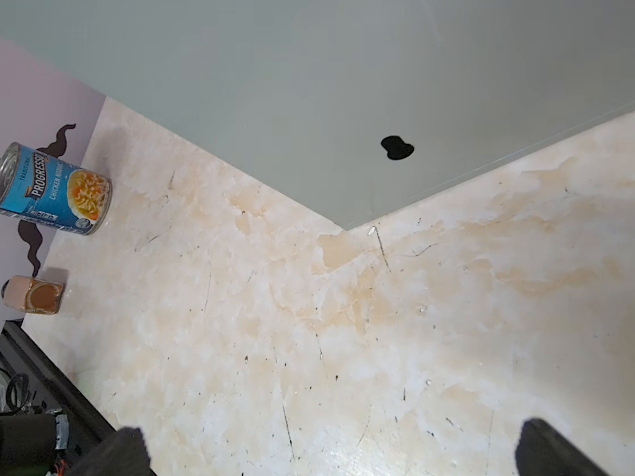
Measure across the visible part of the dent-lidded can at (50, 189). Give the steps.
Physical size ≈ 7.9 cm
Endpoints: (40, 223), (60, 160)
Apparent size = √((60 - 40)² + (223 - 160)²) = 66 px
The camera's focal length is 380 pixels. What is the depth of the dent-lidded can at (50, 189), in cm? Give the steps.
Depth = focal length × physical size / apparent size = 380 × 7.9 / 66 = 45.5 cm
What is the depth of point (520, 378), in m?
0.202
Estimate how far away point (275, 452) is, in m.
0.275
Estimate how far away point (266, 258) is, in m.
0.333
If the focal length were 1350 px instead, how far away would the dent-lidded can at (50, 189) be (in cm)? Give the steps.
Depth = focal length × physical size / apparent size = 1350 × 7.9 / 66 = 161.6 cm
